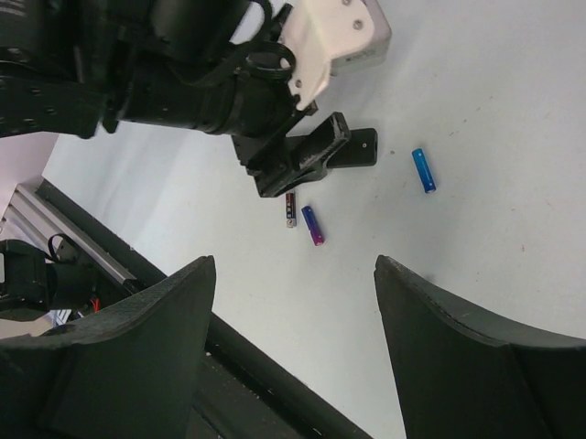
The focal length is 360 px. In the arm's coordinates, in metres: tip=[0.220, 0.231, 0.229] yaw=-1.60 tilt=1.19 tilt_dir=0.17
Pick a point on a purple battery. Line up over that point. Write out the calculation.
Purple battery: pixel (318, 238)
Where the gripper would land: (401, 291)
Gap right in the image: about -0.078 m
Gap up in the image: about 0.057 m
Image right, in the arm's axes = (cos(yaw), sin(yaw)) = (cos(-1.60), sin(-1.60)) = (-0.029, -1.000)
Image up, in the arm's axes = (-sin(yaw), cos(yaw)) = (1.000, -0.029)
Move = gap right * image right + gap up * image up = -0.078 * (-0.029, -1.000) + 0.057 * (1.000, -0.029) = (0.059, 0.076) m
New position = tip + move = (0.220, 0.231) + (0.059, 0.076) = (0.279, 0.307) m
Length of the move = sqrt(0.059^2 + 0.076^2) = 0.096 m
Lined up before the move (within 0.02 m)? 0.096 >= 0.02, so no
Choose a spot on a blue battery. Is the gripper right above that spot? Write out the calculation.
Blue battery: pixel (417, 155)
Where the gripper would land: (401, 291)
Gap right in the image: about 0.028 m
Gap up in the image: about 0.125 m
Image right, in the arm's axes = (cos(yaw), sin(yaw)) = (cos(-1.60), sin(-1.60)) = (-0.029, -1.000)
Image up, in the arm's axes = (-sin(yaw), cos(yaw)) = (1.000, -0.029)
Move = gap right * image right + gap up * image up = 0.028 * (-0.029, -1.000) + 0.125 * (1.000, -0.029) = (0.124, -0.032) m
New position = tip + move = (0.220, 0.231) + (0.124, -0.032) = (0.344, 0.199) m
Length of the move = sqrt(0.124^2 + (-0.032)^2) = 0.128 m
Lined up (within 0.02 m)? 0.128 >= 0.02, so no
